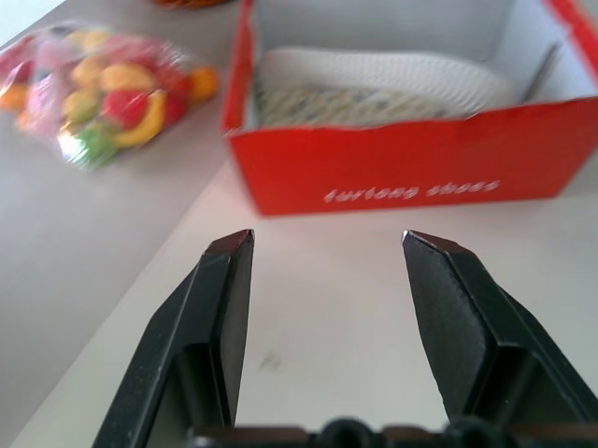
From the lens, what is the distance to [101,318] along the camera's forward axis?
23.3cm

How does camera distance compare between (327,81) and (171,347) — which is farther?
(327,81)

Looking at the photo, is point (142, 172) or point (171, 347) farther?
point (142, 172)

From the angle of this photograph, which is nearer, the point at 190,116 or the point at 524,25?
the point at 524,25

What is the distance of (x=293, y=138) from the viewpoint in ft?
0.590

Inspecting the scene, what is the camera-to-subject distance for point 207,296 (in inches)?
2.63

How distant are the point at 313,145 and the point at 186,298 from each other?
0.131 meters

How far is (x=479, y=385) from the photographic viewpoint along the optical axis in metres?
0.064

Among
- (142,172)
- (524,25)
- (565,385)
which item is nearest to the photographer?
(565,385)

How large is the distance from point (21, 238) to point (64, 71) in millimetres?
136

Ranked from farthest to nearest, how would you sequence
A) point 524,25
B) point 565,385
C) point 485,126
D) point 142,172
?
1. point 142,172
2. point 524,25
3. point 485,126
4. point 565,385

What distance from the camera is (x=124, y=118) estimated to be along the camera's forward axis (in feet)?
0.894

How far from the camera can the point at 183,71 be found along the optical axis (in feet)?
0.972

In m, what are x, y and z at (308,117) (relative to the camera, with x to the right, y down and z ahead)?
(0.006, -0.074, 0.252)

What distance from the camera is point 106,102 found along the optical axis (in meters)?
0.272

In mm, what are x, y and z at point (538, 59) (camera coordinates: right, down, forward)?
(146, -102, 221)

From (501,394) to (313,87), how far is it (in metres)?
0.236

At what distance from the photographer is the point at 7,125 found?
35.4 centimetres

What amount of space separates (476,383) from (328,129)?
13.2cm

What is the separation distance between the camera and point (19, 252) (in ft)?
0.895

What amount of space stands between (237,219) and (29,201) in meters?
0.186

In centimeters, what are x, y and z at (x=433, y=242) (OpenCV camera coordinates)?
(3.1, 0.4, 8.6)

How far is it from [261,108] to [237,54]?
0.180 ft
